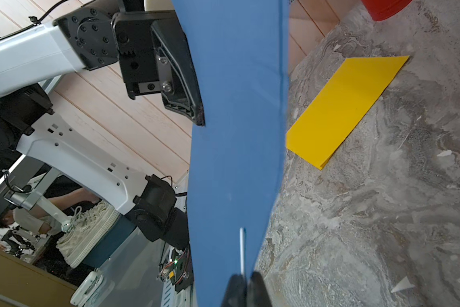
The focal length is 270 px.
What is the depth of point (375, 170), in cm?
33.0
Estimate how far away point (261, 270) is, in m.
0.373
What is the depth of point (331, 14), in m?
0.692
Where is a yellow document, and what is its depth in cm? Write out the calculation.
Location: (361, 78)
Opposite edges: (300, 156), (379, 57)
Size in pixels = √((379 − 300)² + (156 − 57)²) = 127 px
Actual size ≈ 20.9 cm
Distance from the camera = focal length × actual size / size in pixels = 270 × 20.9 / 127 = 44.4 cm
